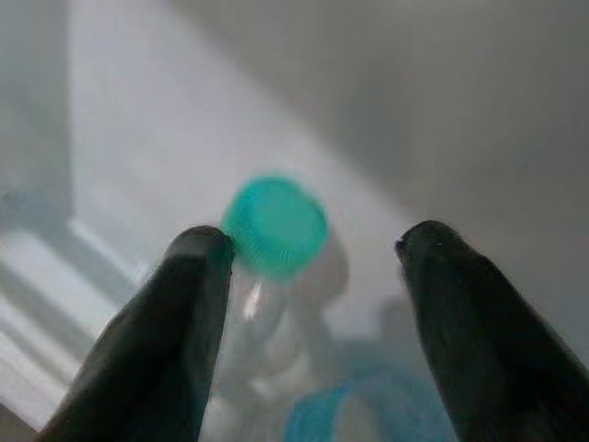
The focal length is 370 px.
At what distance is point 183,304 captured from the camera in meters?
0.065

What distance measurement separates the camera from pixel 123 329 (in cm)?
6.2

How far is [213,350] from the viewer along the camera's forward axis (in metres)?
0.079

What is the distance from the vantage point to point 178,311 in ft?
0.209

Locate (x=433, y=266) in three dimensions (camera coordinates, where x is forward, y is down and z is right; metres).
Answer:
(0.082, 0.010, 0.030)

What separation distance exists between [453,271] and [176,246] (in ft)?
0.198

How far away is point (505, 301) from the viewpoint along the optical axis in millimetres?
68

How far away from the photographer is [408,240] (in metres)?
0.098

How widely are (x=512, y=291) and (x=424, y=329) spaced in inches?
0.86

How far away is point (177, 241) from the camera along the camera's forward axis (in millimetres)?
86

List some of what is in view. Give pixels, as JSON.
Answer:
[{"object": "green cap", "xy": [276, 226]}]

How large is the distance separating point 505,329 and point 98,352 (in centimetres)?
7.0

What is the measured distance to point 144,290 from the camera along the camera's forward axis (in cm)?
7.0

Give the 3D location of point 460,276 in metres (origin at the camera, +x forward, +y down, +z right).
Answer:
(0.074, 0.011, 0.033)
